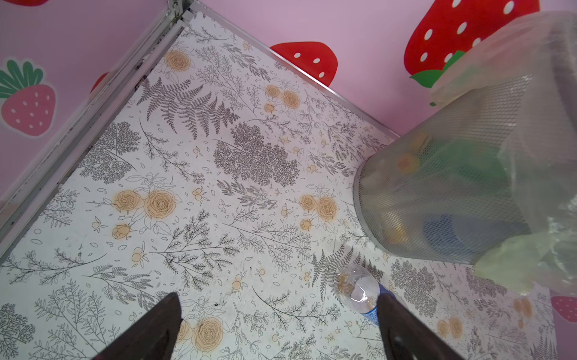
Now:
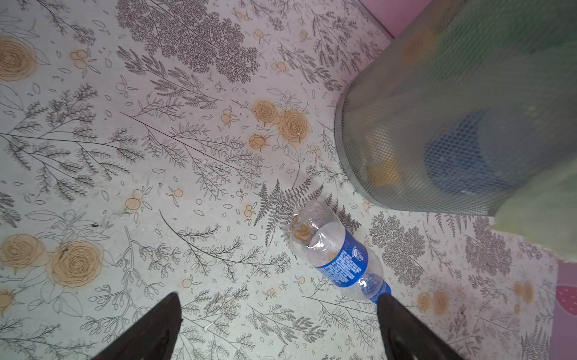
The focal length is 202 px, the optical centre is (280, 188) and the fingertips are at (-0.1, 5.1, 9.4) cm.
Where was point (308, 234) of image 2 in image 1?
[352, 289]
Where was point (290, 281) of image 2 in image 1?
[342, 326]
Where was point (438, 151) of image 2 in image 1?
[433, 231]
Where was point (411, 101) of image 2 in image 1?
[409, 200]
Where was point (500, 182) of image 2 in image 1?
[472, 251]
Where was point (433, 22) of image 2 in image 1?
[413, 151]
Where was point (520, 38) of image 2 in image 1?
[472, 183]
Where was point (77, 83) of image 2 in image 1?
[198, 210]
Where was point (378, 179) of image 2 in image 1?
[393, 239]
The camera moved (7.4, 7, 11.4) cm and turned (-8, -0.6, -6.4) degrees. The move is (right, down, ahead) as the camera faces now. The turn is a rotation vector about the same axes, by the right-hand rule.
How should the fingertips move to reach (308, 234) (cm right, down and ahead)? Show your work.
Match in image 1: (352, 289)
Lens distortion: small, but non-square pixels can throw off triangulation
Depth by eye ~ 22.1 cm
Right of the camera ~ 3.0 cm
Down from the camera ~ 4.6 cm
Offset = (right, down, depth) - fingertips = (3.0, 4.6, 22.1) - (-0.1, 5.1, 9.4) = (3.1, -0.5, 12.7) cm
Would closing now pinch that exact spot? no
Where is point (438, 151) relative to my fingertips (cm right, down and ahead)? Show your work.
Match in image 1: (433, 231)
Lens distortion: small, but non-square pixels can throw off triangulation
Depth by eye ~ 17.4 cm
Right of the camera = (x - centre x) * depth / focal length = (438 - 280) * 17.4 / 202 = 13.6 cm
Down from the camera = (y - centre y) * depth / focal length = (151 - 188) * 17.4 / 202 = -3.2 cm
Offset = (right, down, depth) - fingertips = (13.6, -3.2, 17.4) - (-0.1, 5.1, 9.4) = (13.7, -8.3, 8.0) cm
Would closing now pinch that exact spot? no
